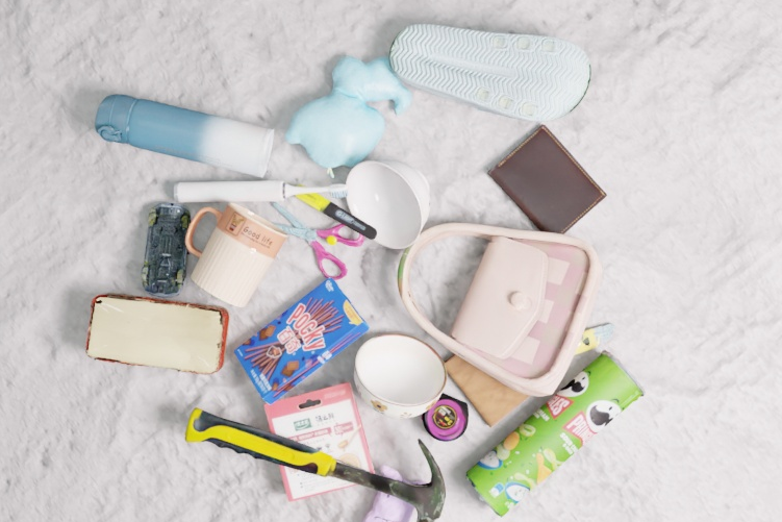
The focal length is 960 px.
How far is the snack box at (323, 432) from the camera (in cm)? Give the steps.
Endpoints: (306, 392), (331, 491)
Physical span ~ 12.8 cm
Apparent span = sqrt((331 - 306)**2 + (491 - 392)**2) = 102 px
Depth = focal length * physical span / apparent span = 960 * 12.8 / 102 = 120.5 cm
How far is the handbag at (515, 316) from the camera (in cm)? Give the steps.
Endpoints: (396, 279), (600, 279)
Physical span ~ 24.8 cm
Apparent span = 600 - 396 = 204 px
Depth = focal length * physical span / apparent span = 960 * 24.8 / 204 = 116.7 cm
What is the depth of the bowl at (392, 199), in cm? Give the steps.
Endpoints: (389, 161), (390, 249)
Physical span ~ 10.8 cm
Apparent span = sqrt((390 - 389)**2 + (249 - 161)**2) = 88 px
Depth = focal length * physical span / apparent span = 960 * 10.8 / 88 = 117.8 cm
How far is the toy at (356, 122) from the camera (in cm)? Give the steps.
Endpoints: (388, 60), (309, 157)
Physical span ~ 15.7 cm
Apparent span = sqrt((388 - 309)**2 + (157 - 60)**2) = 125 px
Depth = focal length * physical span / apparent span = 960 * 15.7 / 125 = 120.6 cm
